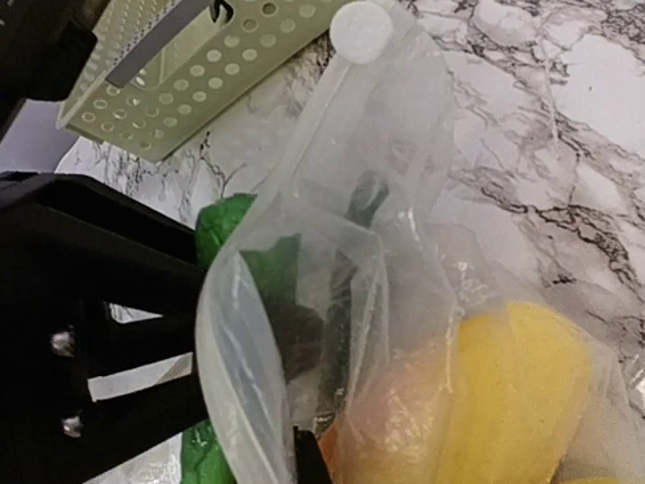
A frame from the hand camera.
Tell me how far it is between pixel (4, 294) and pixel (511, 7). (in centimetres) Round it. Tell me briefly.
The estimated distance from pixel (511, 7) to pixel (4, 294) is 22 cm.
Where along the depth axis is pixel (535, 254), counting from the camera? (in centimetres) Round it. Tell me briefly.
Pixel (535, 254) sits 15 cm from the camera.
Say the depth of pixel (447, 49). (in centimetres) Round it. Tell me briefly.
The z-distance from the camera to pixel (447, 49) is 20 cm.
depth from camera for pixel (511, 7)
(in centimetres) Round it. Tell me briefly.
The estimated depth of pixel (511, 7) from the camera is 19 cm.
